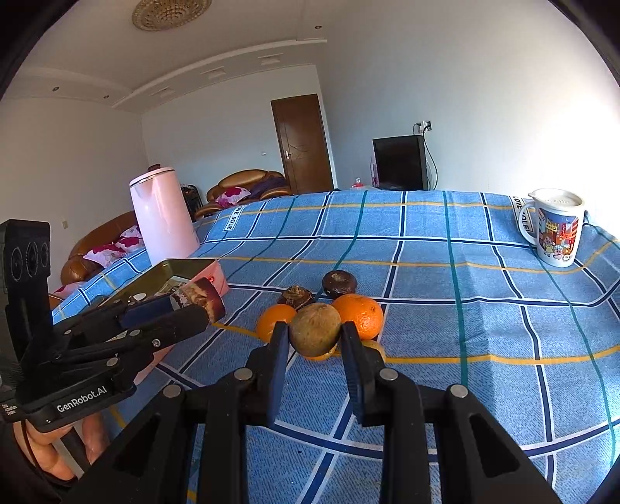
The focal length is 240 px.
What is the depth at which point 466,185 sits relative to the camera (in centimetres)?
119.8

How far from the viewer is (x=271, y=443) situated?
124 millimetres

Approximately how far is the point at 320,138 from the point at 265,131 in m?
1.04

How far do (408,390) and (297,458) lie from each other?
0.326 ft

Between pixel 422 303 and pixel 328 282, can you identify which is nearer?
pixel 422 303

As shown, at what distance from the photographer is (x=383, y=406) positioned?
0.07m

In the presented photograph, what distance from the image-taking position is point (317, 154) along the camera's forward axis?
4.21 meters

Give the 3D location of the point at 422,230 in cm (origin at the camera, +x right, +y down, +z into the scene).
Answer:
(18.0, -6.1, 35.9)

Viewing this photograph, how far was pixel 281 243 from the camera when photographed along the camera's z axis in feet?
1.44

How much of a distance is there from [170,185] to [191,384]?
17.47 inches

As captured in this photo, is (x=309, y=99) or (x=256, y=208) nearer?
(x=256, y=208)

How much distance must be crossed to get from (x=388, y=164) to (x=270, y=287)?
191.2 cm

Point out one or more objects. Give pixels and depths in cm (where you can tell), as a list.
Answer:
- pink kettle (163, 217): 44.3 cm
- tin box (186, 270): 35.3 cm
- printed mug (558, 229)
- brownish-green round fruit (315, 334): 11.0 cm

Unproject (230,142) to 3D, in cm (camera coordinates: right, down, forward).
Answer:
(-150.7, -228.1, 373.5)

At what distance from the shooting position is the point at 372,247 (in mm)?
362

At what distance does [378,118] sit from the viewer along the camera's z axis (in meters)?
2.04

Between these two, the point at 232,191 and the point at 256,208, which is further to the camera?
the point at 232,191

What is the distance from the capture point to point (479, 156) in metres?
1.00
